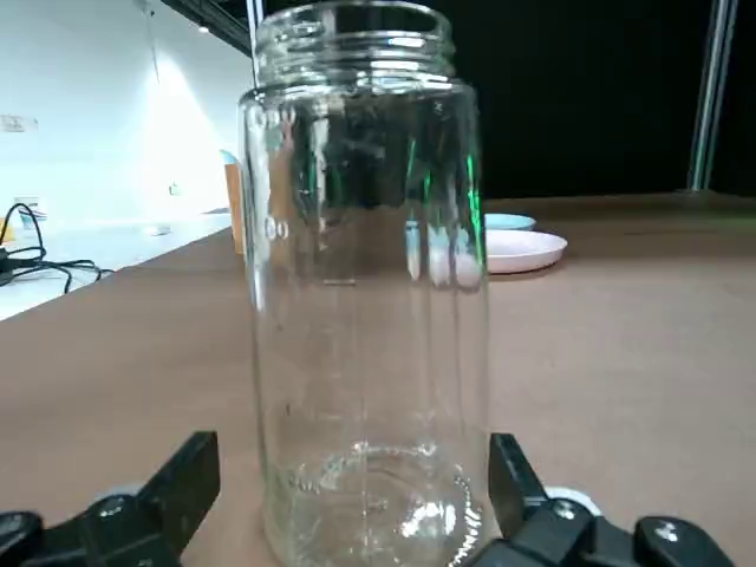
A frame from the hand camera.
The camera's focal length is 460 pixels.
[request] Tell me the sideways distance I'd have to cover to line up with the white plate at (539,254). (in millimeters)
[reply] 175mm right
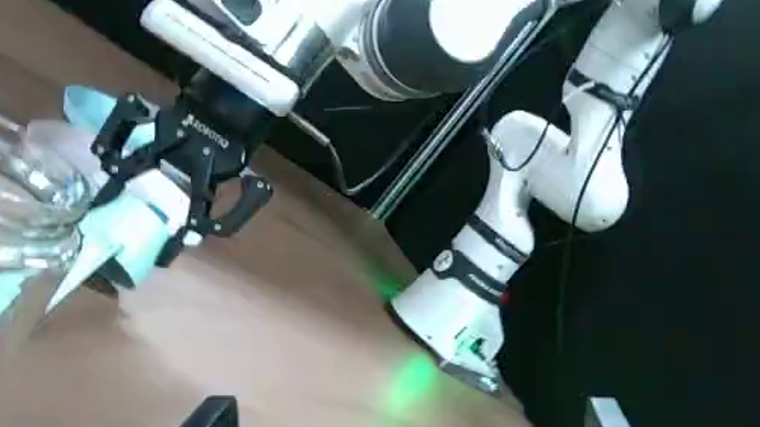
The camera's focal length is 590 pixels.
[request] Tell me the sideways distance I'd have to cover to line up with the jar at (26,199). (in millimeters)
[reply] 121mm left
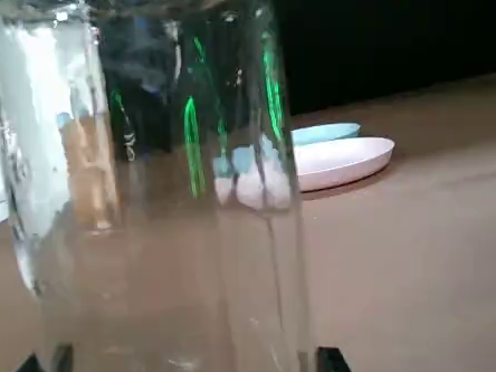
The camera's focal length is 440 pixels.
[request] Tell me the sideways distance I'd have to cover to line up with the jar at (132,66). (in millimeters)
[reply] 10mm left
